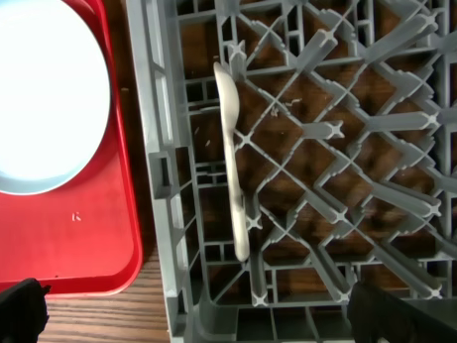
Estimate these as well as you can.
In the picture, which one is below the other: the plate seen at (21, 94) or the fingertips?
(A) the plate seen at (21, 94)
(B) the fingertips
B

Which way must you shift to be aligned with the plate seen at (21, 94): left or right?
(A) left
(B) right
A

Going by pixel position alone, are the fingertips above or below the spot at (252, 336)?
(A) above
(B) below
A

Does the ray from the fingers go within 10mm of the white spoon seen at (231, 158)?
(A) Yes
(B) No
B

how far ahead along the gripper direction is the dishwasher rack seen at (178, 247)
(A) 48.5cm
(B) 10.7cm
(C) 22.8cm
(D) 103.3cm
B

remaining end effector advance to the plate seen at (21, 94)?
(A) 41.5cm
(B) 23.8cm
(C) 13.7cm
B

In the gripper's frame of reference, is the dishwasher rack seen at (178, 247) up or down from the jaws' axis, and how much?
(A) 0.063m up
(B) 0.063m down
B

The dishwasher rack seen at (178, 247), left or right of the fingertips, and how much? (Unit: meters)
0.012m to the left

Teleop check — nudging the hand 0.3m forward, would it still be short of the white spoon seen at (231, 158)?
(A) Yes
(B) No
B

